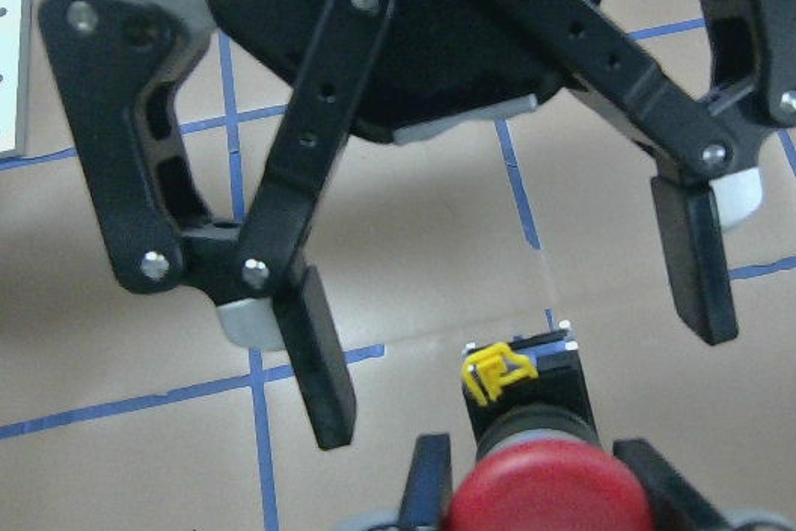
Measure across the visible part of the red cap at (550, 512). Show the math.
True span: about 3.7 cm
Edge pixels: (448, 512), (650, 512)
Span in pixels = 650 - 448 = 202 px
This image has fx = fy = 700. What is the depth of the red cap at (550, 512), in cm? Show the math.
Depth = focal length * true span / span in pixels = 700 * 3.7 / 202 = 12.8 cm
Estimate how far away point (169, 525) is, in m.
0.51
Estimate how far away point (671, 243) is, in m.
0.17
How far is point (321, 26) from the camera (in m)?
0.14
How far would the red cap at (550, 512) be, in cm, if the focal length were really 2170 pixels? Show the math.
Depth = focal length * true span / span in pixels = 2170 * 3.7 / 202 = 39.7 cm
